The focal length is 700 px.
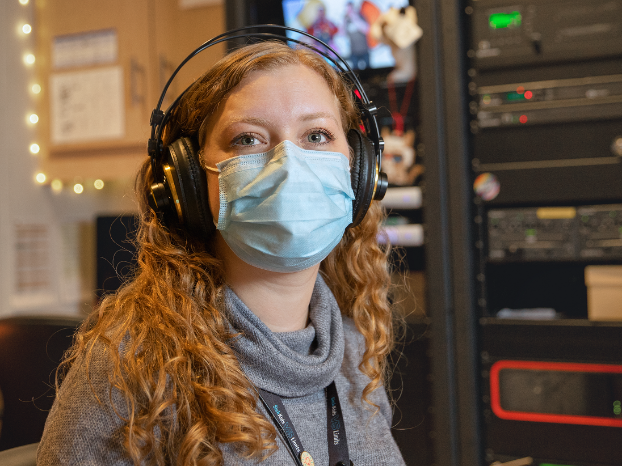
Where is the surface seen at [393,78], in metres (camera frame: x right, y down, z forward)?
(0.24, -0.46, 2.10)

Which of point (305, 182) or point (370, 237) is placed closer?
point (305, 182)

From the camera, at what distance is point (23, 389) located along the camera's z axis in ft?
5.34

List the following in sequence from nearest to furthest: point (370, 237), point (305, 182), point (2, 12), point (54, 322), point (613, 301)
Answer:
point (305, 182) → point (370, 237) → point (54, 322) → point (613, 301) → point (2, 12)

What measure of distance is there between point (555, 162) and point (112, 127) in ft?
5.03

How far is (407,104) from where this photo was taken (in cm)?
211

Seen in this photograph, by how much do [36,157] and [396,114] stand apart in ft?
4.57

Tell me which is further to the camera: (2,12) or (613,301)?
(2,12)

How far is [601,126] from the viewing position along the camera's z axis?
1.91 metres

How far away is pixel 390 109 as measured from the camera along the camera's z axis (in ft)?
6.96

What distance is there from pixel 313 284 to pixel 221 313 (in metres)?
0.14

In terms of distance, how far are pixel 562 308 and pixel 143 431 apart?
157 cm

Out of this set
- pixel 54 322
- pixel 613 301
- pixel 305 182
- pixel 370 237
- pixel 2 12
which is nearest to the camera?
pixel 305 182

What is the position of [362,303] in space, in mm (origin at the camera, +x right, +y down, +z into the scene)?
(82, 113, 1131)

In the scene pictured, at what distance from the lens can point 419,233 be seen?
2.06m

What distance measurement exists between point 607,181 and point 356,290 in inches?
42.1

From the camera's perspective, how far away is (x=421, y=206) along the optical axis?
204 cm

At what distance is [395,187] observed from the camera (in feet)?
6.84

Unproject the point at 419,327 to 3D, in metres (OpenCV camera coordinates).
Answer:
(0.31, 0.27, 2.01)

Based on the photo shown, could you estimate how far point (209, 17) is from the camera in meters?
2.65

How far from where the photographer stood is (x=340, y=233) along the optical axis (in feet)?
3.05

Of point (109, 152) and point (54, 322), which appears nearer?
point (54, 322)

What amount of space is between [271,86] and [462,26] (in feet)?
4.32
